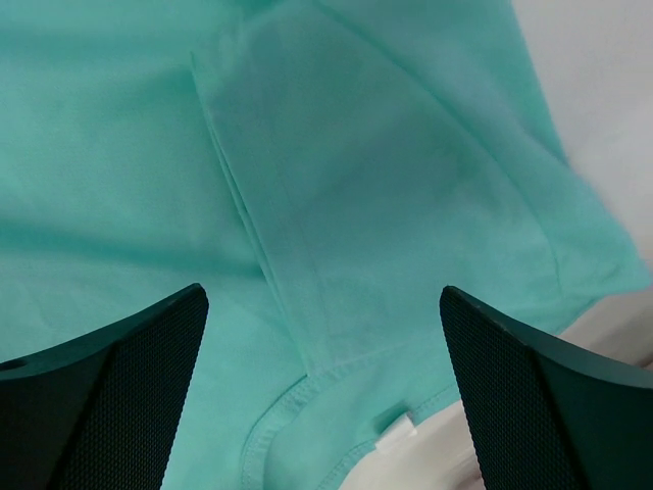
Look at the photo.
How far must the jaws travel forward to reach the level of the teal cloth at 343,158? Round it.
2in.
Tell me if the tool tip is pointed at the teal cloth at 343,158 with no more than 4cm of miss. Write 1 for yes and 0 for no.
1
